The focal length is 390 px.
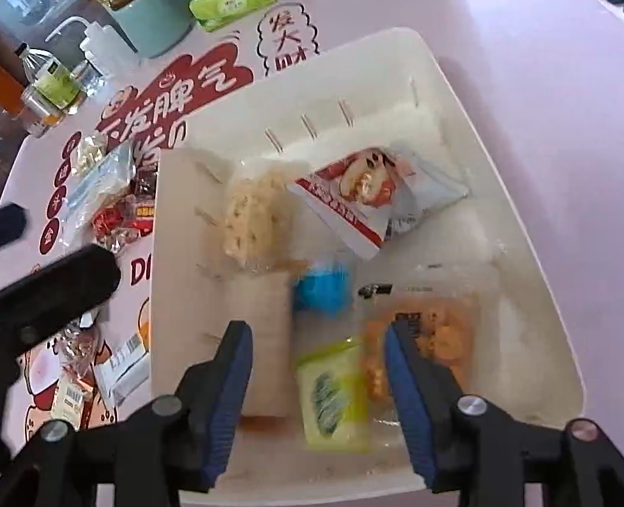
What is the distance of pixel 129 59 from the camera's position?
619 mm

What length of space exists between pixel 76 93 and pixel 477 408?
86.5cm

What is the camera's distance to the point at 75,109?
0.670 metres

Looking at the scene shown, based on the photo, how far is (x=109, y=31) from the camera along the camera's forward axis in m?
0.557

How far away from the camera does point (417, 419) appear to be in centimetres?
8.3

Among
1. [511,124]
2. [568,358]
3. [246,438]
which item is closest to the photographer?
[568,358]

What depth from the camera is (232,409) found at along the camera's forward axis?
0.089m

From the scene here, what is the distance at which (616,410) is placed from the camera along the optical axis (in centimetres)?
19.0

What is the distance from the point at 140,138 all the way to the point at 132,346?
1.036 ft

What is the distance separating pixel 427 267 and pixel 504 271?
0.177ft

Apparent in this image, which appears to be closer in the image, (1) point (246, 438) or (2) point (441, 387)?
(2) point (441, 387)

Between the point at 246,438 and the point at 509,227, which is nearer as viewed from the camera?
the point at 509,227

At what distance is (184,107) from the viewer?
49.6 centimetres

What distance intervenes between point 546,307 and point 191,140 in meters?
0.324

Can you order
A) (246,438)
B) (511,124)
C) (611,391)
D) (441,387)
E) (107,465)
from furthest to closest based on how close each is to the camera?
(511,124) > (246,438) > (611,391) > (441,387) > (107,465)

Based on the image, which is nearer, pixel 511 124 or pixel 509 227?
pixel 509 227

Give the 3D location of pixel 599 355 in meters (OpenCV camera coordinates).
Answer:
(0.197, 0.074, 0.209)

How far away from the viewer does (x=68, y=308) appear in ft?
0.299

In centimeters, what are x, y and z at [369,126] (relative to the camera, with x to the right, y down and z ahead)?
(5.4, -12.0, 35.3)

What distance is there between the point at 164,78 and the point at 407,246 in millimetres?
496

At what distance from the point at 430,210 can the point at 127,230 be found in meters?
0.335

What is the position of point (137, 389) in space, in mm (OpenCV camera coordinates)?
(-170, 136, 340)

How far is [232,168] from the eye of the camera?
0.388m
